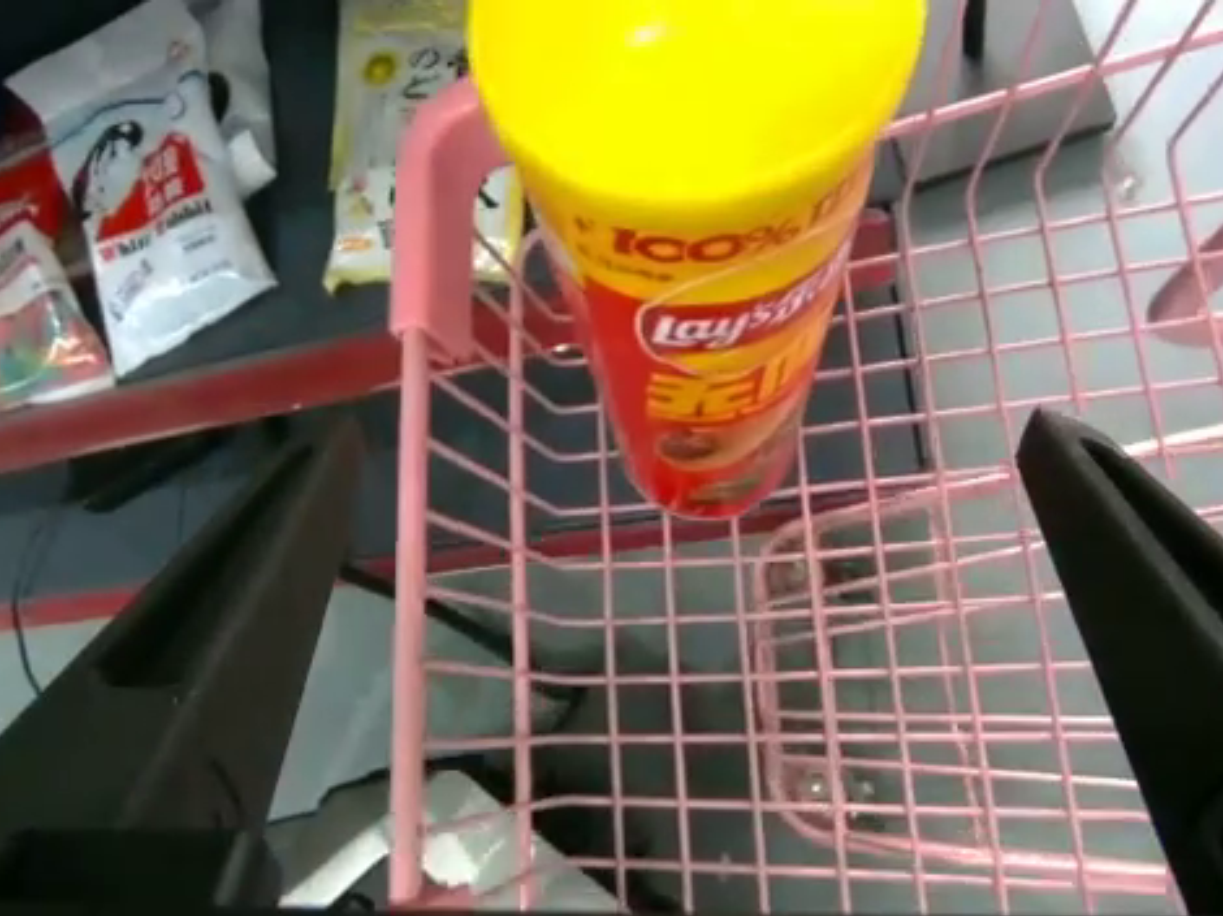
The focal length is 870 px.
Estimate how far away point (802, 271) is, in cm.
15.9
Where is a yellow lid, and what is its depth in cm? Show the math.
Position in the image: (685, 105)
Edge pixels: (487, 106), (896, 106)
Size in pixels = 896 - 487 = 409 px
Real size: about 6.1 cm
Depth = focal length * real size / size in pixels = 870 * 6.1 / 409 = 13.0 cm
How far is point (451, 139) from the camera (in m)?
0.257
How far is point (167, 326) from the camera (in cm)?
55.4
